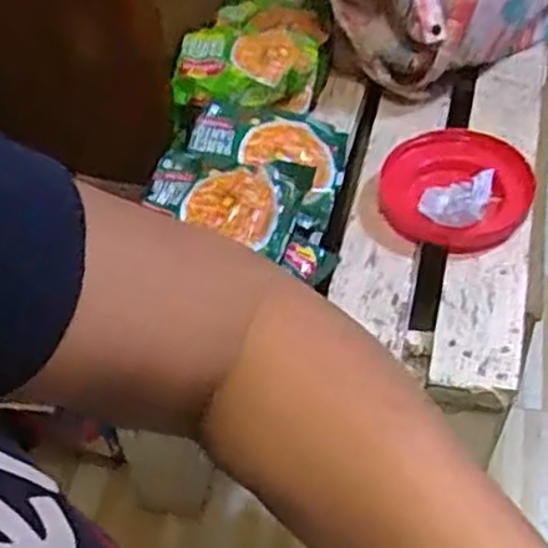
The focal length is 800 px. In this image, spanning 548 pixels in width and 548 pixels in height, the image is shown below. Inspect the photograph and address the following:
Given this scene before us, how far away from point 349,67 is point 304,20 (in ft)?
0.237

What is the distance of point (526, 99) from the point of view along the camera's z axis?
888 millimetres

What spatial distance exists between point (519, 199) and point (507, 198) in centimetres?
1.6

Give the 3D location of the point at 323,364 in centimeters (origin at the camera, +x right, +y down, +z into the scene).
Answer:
(1.7, 3.1, 27.1)

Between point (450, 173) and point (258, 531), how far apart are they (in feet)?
1.441

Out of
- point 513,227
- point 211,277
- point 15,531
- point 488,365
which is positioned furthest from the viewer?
point 513,227

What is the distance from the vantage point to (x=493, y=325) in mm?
668

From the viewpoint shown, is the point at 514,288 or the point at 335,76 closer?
the point at 514,288

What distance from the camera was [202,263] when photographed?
28.7 centimetres

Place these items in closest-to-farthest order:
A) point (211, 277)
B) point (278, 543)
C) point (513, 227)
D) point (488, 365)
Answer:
point (211, 277) < point (488, 365) < point (513, 227) < point (278, 543)

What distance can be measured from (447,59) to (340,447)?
0.646 meters

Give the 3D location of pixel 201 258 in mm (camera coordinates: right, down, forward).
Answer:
(-26, -5, 289)

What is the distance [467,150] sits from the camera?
78.9cm

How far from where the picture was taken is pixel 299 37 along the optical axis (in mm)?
837

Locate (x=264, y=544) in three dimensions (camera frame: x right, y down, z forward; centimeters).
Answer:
(-1.1, 30.3, 86.6)

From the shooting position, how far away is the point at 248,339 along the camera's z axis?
0.276 m

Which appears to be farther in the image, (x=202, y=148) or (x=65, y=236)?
(x=202, y=148)

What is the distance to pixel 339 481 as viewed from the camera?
26.0cm

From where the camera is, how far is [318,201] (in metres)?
0.744

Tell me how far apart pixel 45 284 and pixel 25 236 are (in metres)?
0.015

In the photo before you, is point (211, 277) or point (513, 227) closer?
point (211, 277)

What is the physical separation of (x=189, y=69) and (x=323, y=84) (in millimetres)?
186

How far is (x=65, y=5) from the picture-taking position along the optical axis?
81.0 cm
